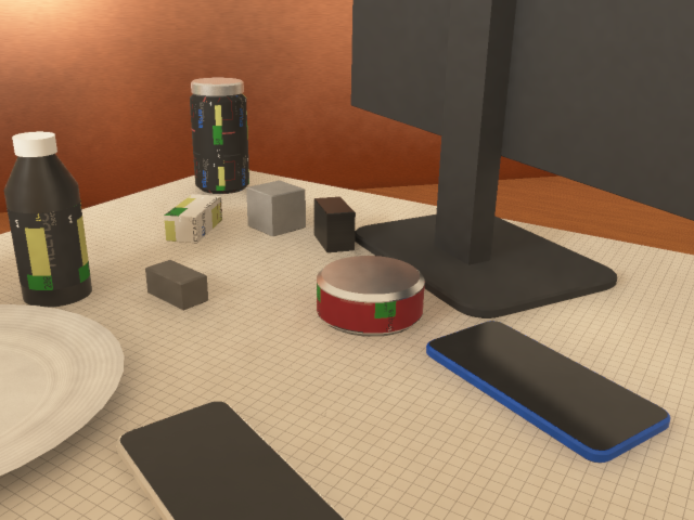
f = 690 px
Question: What's the length of the vector from the block at column 177, row 284 to the can at column 370, row 296 in millimetres? Answer in JSON.
Answer: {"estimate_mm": 157}

Question: Which sits closer to the camera, the can at column 370, row 296 or point column 590, row 291, in this frame? Answer in JSON.
Answer: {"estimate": "can at column 370, row 296"}

Question: I want to know how far the block at column 177, row 284 is from the camera. Report lengths in millimetres. Answer in JSON.
Answer: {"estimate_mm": 550}

Question: Looking at this photo, is point column 47, row 386 or the bottle at column 47, row 224 farther from where the picture was taken? Answer in JSON.
Answer: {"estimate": "bottle at column 47, row 224"}

Question: What's the z-distance of point column 228, row 469 from the camera in millimetres? Answer in JSON.
Answer: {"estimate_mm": 365}

Question: As seen in the photo, which lies farther from the camera: point column 486, row 512 or point column 323, row 271? Answer in JSON.
Answer: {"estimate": "point column 323, row 271"}

Question: How far off is point column 593, row 336 from whoever took this picture in millimetres? Answer in JSON.
Answer: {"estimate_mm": 527}

